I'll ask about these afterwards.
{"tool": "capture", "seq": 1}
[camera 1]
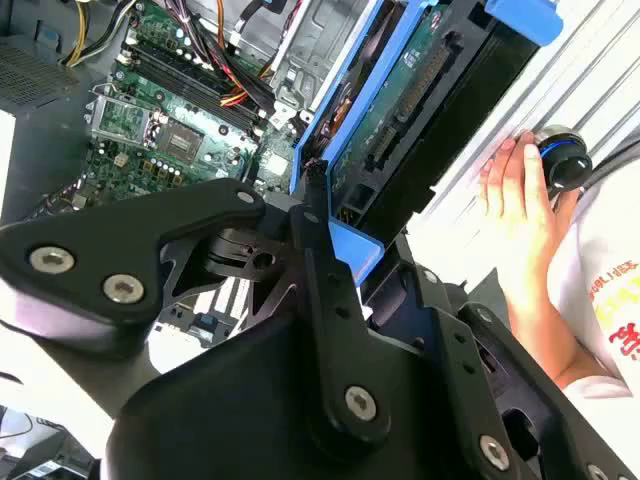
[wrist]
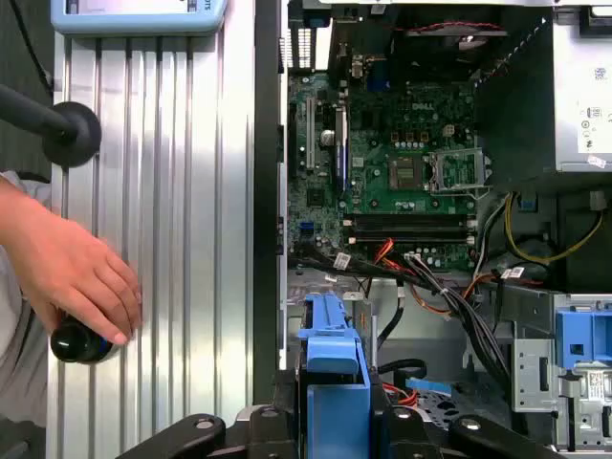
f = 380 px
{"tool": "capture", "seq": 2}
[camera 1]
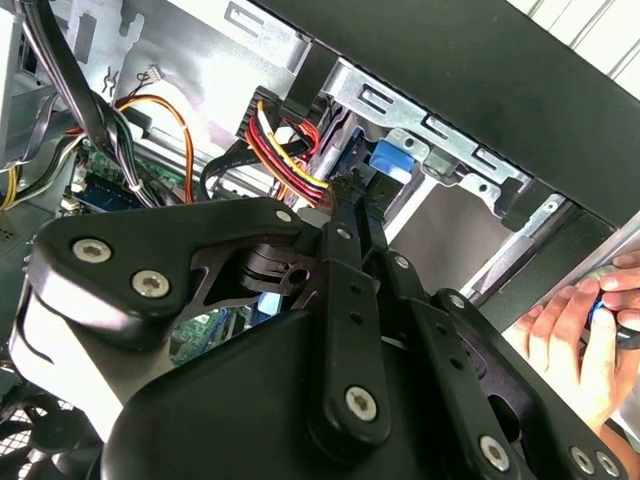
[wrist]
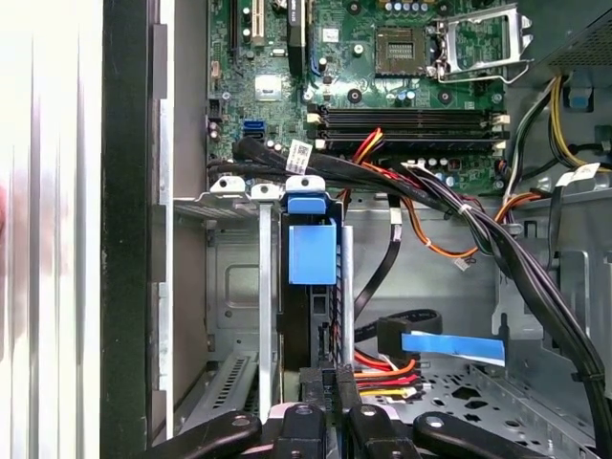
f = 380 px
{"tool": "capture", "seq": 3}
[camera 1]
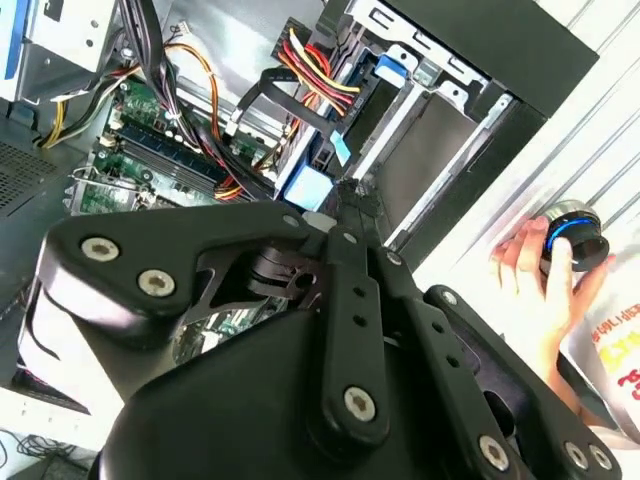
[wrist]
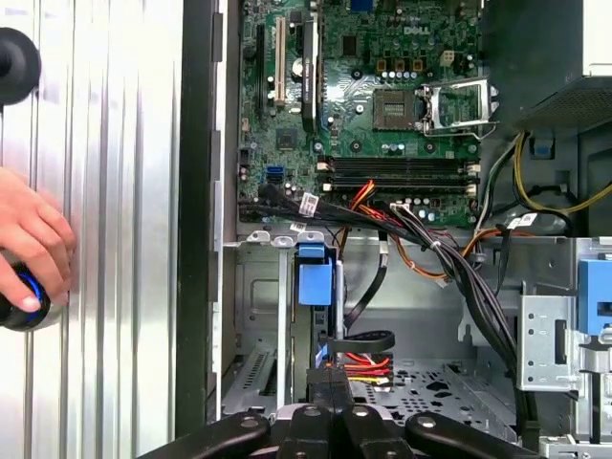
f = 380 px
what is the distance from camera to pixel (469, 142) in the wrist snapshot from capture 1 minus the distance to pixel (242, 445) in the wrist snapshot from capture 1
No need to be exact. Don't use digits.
three hundred fifty-seven millimetres
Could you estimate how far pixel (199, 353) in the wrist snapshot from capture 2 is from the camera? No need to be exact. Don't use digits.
two hundred seventy-nine millimetres
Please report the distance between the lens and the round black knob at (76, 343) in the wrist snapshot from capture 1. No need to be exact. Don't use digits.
four hundred twenty-two millimetres
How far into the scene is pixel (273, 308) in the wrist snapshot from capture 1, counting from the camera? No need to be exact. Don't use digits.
three hundred three millimetres
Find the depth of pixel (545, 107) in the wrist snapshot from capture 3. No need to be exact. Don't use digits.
three hundred one millimetres
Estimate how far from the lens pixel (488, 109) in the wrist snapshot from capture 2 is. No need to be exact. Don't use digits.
three hundred millimetres
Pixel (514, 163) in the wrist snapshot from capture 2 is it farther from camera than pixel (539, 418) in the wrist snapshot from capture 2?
yes
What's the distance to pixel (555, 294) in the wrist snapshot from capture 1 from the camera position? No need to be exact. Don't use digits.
three hundred twenty-four millimetres
